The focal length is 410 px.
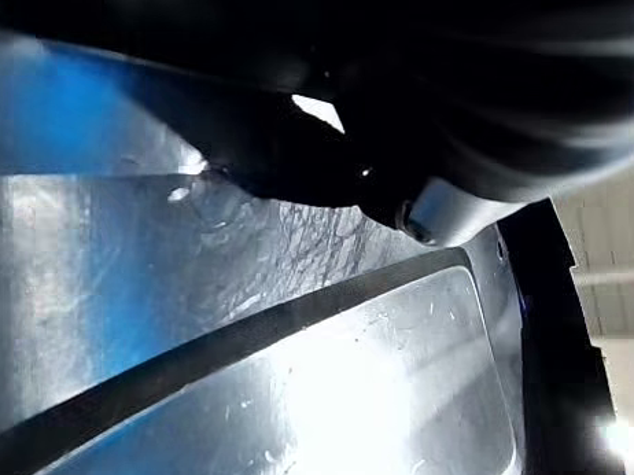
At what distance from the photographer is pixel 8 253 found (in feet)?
0.18

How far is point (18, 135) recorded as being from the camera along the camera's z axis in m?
0.06

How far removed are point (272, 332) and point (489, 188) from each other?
45 millimetres

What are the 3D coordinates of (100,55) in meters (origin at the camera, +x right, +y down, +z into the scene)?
(-0.035, -0.029, 0.065)

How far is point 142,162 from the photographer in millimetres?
67

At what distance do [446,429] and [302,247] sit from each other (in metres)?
0.06

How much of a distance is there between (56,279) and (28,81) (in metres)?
0.03

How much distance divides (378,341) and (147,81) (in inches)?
2.84

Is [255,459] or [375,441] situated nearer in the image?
[255,459]

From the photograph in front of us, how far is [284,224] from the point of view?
0.280 feet

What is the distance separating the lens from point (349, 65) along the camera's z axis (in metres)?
0.08

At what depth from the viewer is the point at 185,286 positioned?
6.8cm

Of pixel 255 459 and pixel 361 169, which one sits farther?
pixel 361 169

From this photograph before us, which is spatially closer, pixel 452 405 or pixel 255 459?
pixel 255 459

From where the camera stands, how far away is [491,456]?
0.12 meters

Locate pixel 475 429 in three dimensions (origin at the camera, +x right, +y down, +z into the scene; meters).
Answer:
(0.044, 0.053, 0.117)

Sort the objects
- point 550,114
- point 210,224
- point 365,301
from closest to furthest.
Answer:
point 550,114 → point 210,224 → point 365,301

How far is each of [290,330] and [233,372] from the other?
0.048 feet

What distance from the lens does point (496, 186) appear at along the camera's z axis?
63 millimetres

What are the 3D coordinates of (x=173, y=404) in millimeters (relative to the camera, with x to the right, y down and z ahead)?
(-22, 26, 62)

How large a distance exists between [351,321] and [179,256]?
1.66 inches

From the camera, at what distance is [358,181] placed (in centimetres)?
10.1

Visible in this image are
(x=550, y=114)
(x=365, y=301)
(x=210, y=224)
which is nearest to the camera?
(x=550, y=114)
